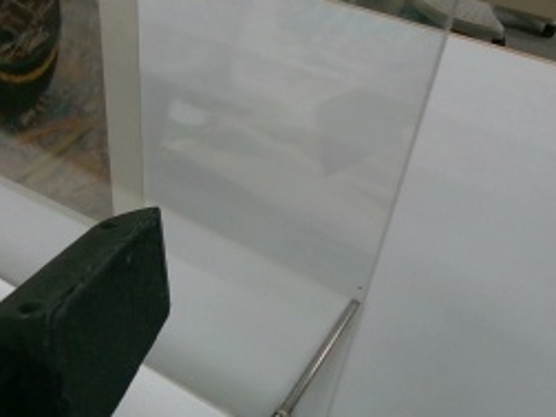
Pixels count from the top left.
The camera sees pixel (x=362, y=89) at a depth of 34.4cm.
Pixel (x=232, y=137) and pixel (x=3, y=87) differ in depth, and the closer of them is pixel (x=3, y=87).
The distance between the lens and pixel (x=91, y=148) is 15.7cm.
The straight-line distance between pixel (x=168, y=38) and pixel (x=232, y=137) is 14.7cm.
The 3D distance between pixel (x=535, y=124) and pixel (x=362, y=89) comes to 12.4cm.
From where the picture was taken, pixel (x=535, y=124) is about 31.7cm away.
